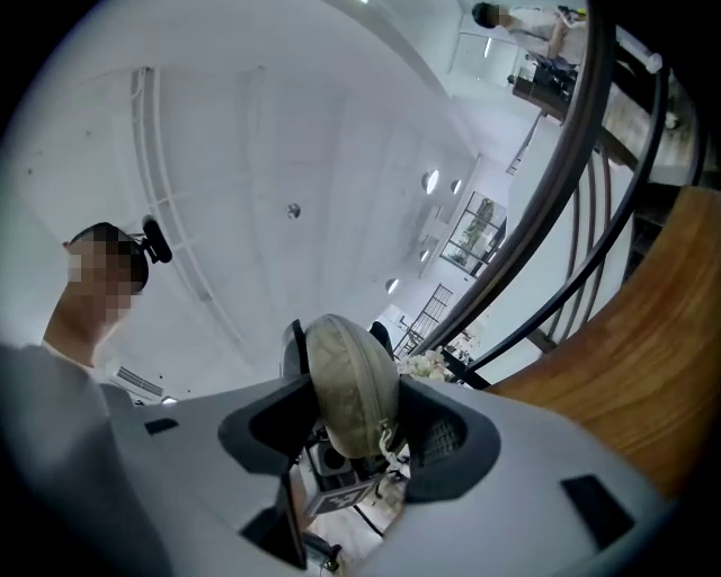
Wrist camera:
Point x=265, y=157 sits 1.72 metres from the camera.
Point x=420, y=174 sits 3.93 metres from the camera.
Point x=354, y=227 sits 3.69 metres from the camera.
